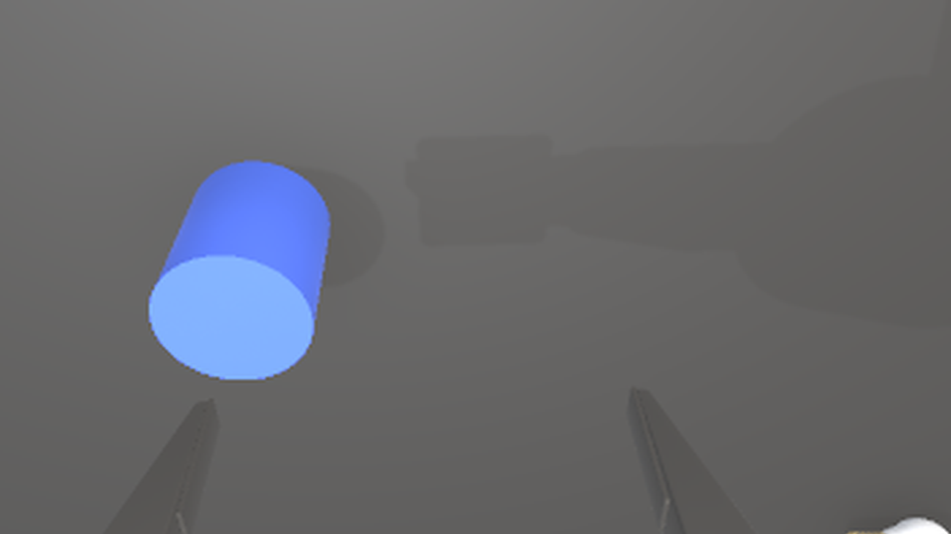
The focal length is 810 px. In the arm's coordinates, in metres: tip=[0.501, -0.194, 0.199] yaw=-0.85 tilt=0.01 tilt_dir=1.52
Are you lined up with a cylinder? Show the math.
Cylinder: at (245, 272)
Spot straight below the gripper: (422, 152)
Gap right in the image ≈ -0.046 m
Gap up in the image ≈ -0.007 m
Image right, in the arm's axes = (cos(yaw), sin(yaw)) = (cos(-0.85), sin(-0.85)) = (0.660, -0.751)
Image up, in the arm's axes = (-sin(yaw), cos(yaw)) = (0.751, 0.660)
Move = gap right × image right + gap up × image up = -0.046 × (0.660, -0.751) + (-0.007) × (0.751, 0.660) = (-0.036, 0.030) m
New position = tip + move = (0.501, -0.194) + (-0.036, 0.030) = (0.465, -0.164) m
Distance to move = √((-0.036)² + 0.030²) = 0.047 m
Lined up (within 0.02 m)? 0.047 ≥ 0.02, so no
